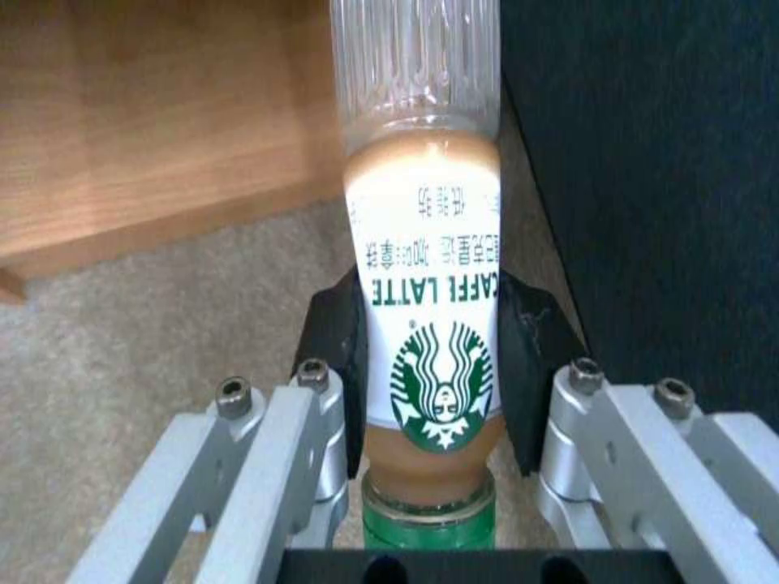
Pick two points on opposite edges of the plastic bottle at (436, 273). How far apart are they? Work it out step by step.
Real size ≈ 3.9 cm
Edges: (359, 274), (497, 273)
Size in the image = √((497 - 359)² + (274 - 273)²) = 138 px
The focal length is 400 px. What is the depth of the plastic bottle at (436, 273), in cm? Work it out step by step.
Depth = focal length · real size / size in the image = 400 · 3.9 / 138 = 11.3 cm
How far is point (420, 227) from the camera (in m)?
0.10
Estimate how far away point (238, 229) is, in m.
0.42
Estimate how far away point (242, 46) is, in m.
0.39
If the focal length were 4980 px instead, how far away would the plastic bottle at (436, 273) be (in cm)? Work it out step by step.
Depth = focal length · real size / size in the image = 4980 · 3.9 / 138 = 140.7 cm
